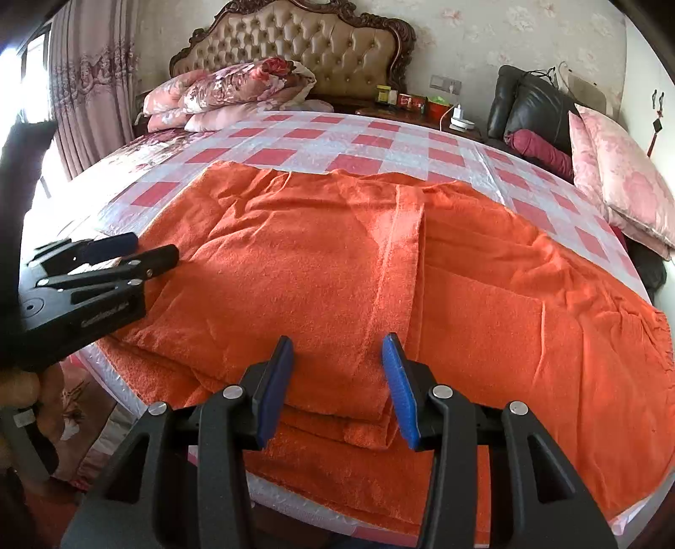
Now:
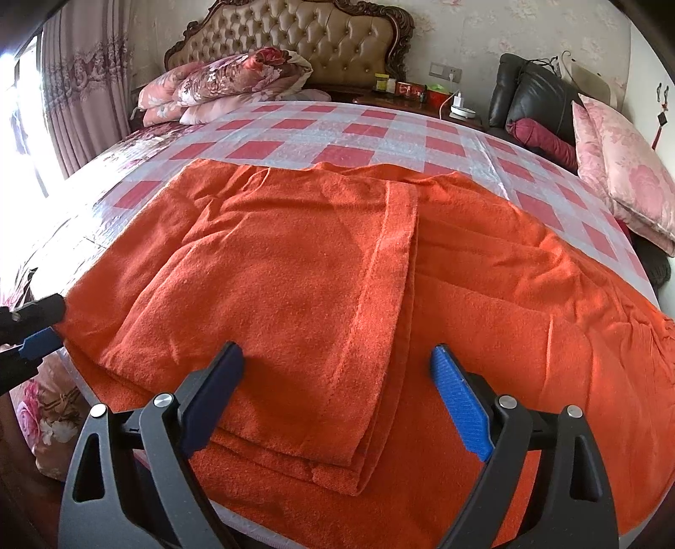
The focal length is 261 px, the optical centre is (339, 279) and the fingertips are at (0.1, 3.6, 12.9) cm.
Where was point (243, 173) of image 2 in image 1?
[265, 176]
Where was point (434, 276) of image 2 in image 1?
[440, 267]
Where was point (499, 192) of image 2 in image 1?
[496, 198]
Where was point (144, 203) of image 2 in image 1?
[165, 202]
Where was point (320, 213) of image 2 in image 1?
[339, 212]
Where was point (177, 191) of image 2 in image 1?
[200, 191]
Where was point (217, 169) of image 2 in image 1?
[240, 171]
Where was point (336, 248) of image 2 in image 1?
[355, 242]
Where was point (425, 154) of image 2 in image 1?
[429, 164]
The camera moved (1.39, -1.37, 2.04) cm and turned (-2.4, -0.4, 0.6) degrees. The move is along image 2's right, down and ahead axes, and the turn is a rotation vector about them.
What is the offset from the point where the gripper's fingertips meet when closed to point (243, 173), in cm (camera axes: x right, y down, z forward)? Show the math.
In image 1: (265, 176)
Lens distortion: too large to triangulate
Estimated depth ≈ 19.3 cm
Right of the camera ≈ -8.0 cm
Down from the camera ≈ -8.8 cm
From the fingertips = (right, down, depth) - fingertips = (-8.0, -8.8, 19.3) - (0.1, 3.6, 12.9) = (-8.1, -12.4, 6.4) cm
Between the fingers? no
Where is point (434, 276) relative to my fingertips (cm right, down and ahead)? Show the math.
In image 1: (440, 267)
Lens distortion: small
With the camera's turn undone = (440, 267) rotated by (2.4, 0.4, -0.6) degrees = (442, 255)
Parallax in y = 255 - 276 = -21 px
Pixels from centre = 255 - 279 = -24 px
Depth = (focal length × move down - pixels from centre × move ahead) / parallax = (261 × (-1.37) - (-24) × 2.04) / (-21) = (-357.57 - (-48.96)) / (-21) = -308.61 / (-21) = 14.7 cm
Right of the camera ≈ 5.6 cm
Down from the camera ≈ -0.2 cm
From the fingertips = (right, down, depth) - fingertips = (5.6, -0.2, 14.7) - (0.1, 3.6, 12.9) = (5.5, -3.8, 1.8) cm
Between the fingers? no
